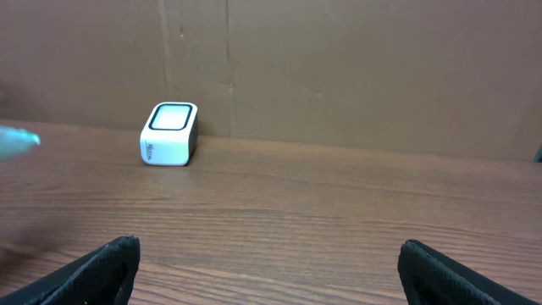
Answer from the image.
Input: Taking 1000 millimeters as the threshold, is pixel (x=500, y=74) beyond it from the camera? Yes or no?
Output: no
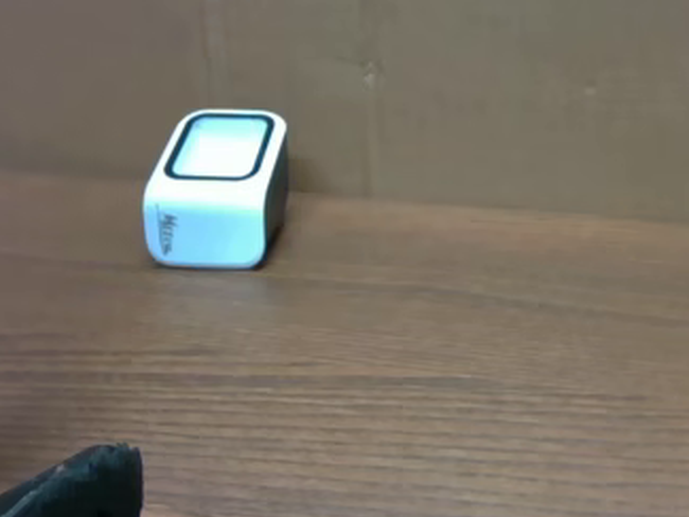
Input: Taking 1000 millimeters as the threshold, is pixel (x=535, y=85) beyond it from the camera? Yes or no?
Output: no
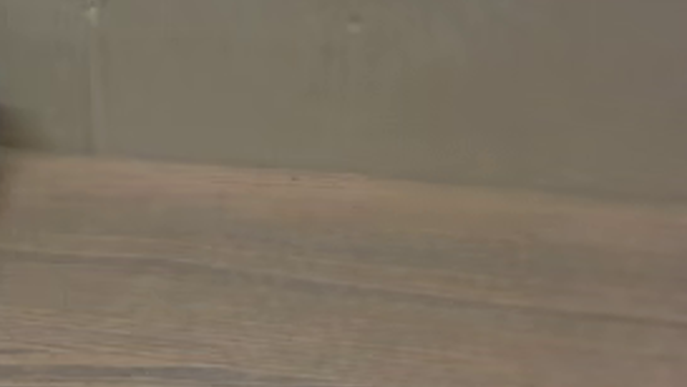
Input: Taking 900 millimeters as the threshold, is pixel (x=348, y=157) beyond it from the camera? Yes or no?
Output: no
